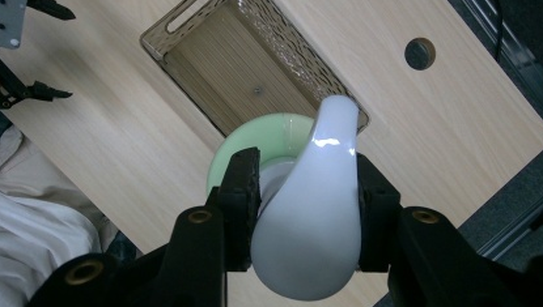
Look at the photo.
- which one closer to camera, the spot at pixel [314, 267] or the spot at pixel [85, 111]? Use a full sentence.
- Checking the spot at pixel [314, 267] against the spot at pixel [85, 111], the one with less depth is the spot at pixel [314, 267].
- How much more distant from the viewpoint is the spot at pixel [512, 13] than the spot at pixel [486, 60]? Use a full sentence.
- The distance from the camera to the spot at pixel [512, 13] exceeds that to the spot at pixel [486, 60] by 69.4 cm.
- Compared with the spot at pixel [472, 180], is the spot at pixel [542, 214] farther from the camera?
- Yes
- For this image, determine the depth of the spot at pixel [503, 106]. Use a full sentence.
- From the lens, the spot at pixel [503, 106] is about 44.0 cm away.
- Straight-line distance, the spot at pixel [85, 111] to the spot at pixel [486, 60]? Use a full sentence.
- The segment joining the spot at pixel [85, 111] and the spot at pixel [486, 60] has a length of 60.7 cm.
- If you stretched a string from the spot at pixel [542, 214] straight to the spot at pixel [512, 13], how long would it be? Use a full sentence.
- A string stretched from the spot at pixel [542, 214] to the spot at pixel [512, 13] would measure 82.0 cm.
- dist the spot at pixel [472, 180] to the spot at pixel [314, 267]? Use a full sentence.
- The distance from the spot at pixel [472, 180] to the spot at pixel [314, 267] is 47.1 cm.
